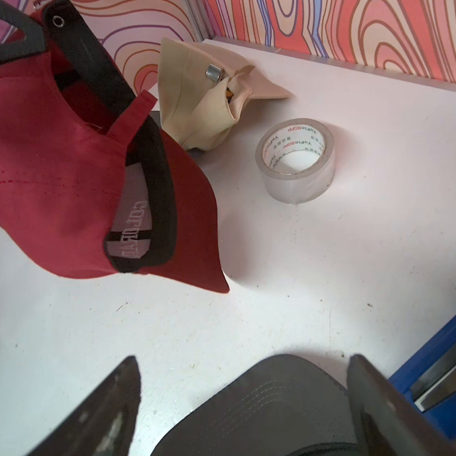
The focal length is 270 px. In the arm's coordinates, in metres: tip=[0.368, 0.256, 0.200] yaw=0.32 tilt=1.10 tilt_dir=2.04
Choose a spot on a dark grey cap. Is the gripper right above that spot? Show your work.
Dark grey cap: at (270, 405)
Where the gripper would land: (302, 401)
Error right in the picture ≈ -0.028 m
Error up in the picture ≈ -0.002 m
Picture right, in the arm's axes = (cos(yaw), sin(yaw)) = (cos(0.32), sin(0.32)) = (0.949, 0.315)
Picture up, in the arm's axes = (-sin(yaw), cos(yaw)) = (-0.315, 0.949)
Move = error right · picture right + error up · picture up = -0.028 · (0.949, 0.315) + (-0.002) · (-0.315, 0.949) = (-0.026, -0.011) m
Goal = tip + move = (0.368, 0.256) + (-0.026, -0.011) = (0.342, 0.245) m
Distance to move = √((-0.026)² + (-0.011)²) = 0.028 m
Lined up (within 0.02 m)? 0.028 ≥ 0.02, so no
